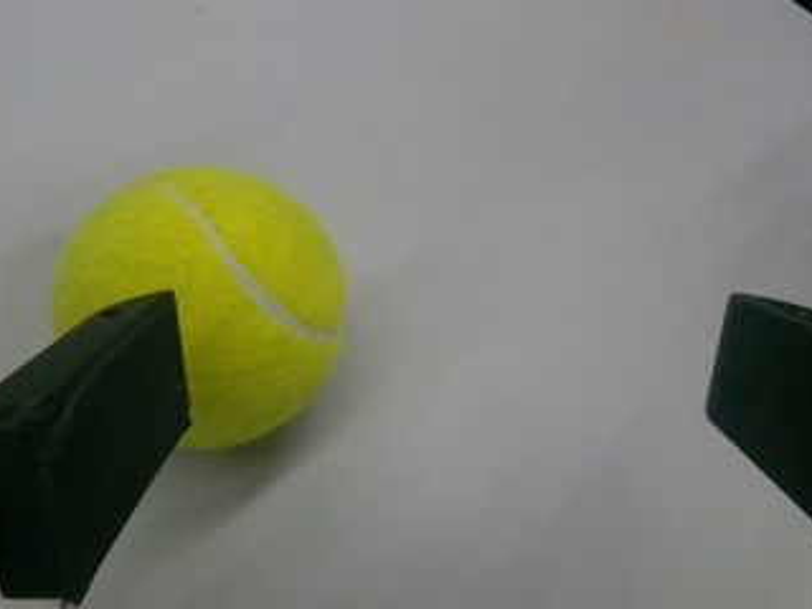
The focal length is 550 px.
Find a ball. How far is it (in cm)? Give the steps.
Pixel: (199, 234)
Edges: (104, 201), (315, 391)
Apparent size = √((315 − 104)² + (391 − 201)²) = 284 px
Physical size ≈ 6.2 cm
Distance = focal length × physical size ÷ apparent size = 550 × 6.2 ÷ 284 = 12.0 cm
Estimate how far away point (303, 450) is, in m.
0.16
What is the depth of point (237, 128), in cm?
20.8
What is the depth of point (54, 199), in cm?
17.7
